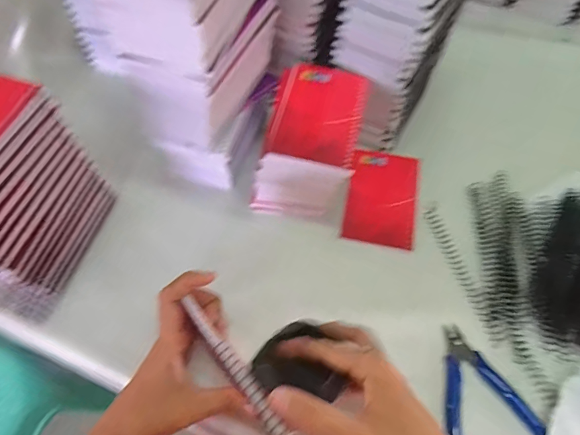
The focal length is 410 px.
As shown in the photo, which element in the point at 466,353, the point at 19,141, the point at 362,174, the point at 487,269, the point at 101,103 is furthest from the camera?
the point at 101,103

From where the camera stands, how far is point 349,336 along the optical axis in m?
0.332

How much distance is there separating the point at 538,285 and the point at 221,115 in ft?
1.171

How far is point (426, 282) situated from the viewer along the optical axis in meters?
0.427

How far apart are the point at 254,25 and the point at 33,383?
0.573 metres

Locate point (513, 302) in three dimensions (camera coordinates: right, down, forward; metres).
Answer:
(0.218, 0.083, 0.400)

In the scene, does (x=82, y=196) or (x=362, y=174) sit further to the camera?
(x=362, y=174)

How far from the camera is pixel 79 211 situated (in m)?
0.413

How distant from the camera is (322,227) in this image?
45.3 cm

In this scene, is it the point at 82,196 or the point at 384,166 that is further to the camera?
the point at 384,166

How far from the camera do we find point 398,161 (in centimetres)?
49.8

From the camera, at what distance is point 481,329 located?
39.7 centimetres

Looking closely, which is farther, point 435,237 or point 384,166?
point 384,166

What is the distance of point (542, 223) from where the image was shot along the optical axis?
17.45 inches

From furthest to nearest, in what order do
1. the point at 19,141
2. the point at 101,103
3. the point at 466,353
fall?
the point at 101,103 → the point at 466,353 → the point at 19,141

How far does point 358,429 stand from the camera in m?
0.253

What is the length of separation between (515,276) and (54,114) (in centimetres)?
45.5

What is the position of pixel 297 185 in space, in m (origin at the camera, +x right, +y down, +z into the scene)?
(0.007, -0.033, 0.420)

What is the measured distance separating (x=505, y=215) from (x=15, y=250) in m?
0.482

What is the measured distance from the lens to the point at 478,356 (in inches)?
15.03

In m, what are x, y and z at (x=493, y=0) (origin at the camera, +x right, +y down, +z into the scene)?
(0.313, -0.335, 0.632)

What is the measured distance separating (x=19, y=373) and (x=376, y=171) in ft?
1.898

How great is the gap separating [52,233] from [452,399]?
15.58 inches
